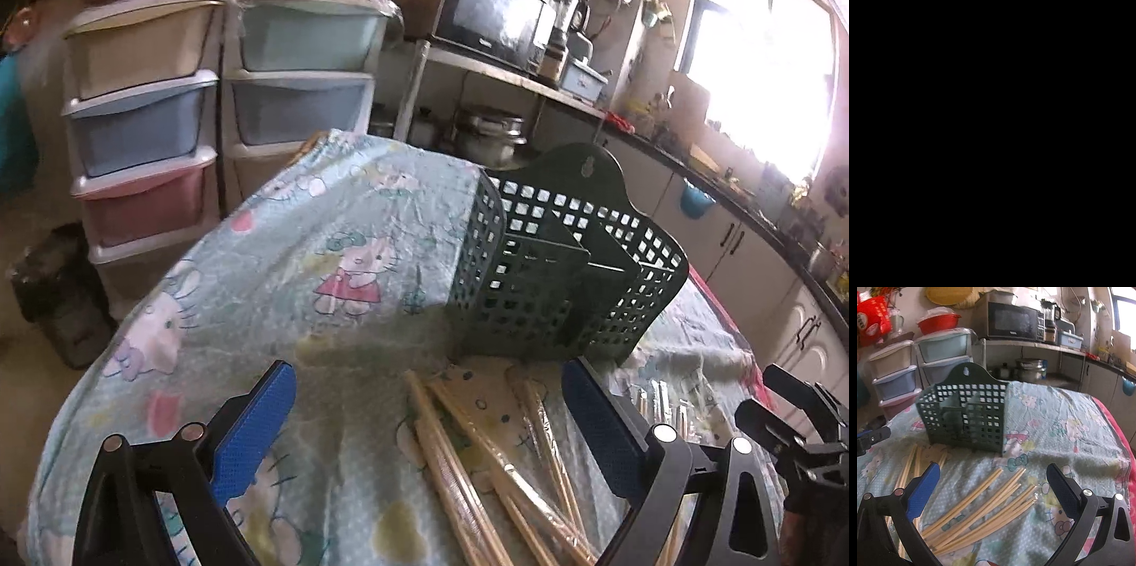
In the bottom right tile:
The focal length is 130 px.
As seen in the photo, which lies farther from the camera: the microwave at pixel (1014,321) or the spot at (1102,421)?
Ranking the microwave at pixel (1014,321) and the spot at (1102,421) by depth, the farther comes out as the microwave at pixel (1014,321).
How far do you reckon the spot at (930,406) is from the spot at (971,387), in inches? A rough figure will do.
The straight-line distance between the spot at (930,406) and the spot at (971,387) is 4 inches.
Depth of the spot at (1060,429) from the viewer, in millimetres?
The spot at (1060,429) has a depth from the camera of 309 millimetres.
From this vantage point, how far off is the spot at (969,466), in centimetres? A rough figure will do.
The range from the camera to the spot at (969,466) is 23 centimetres.
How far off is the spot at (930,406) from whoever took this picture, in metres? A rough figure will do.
The spot at (930,406) lies at roughly 0.22 metres from the camera.
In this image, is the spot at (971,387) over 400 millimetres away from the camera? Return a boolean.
false
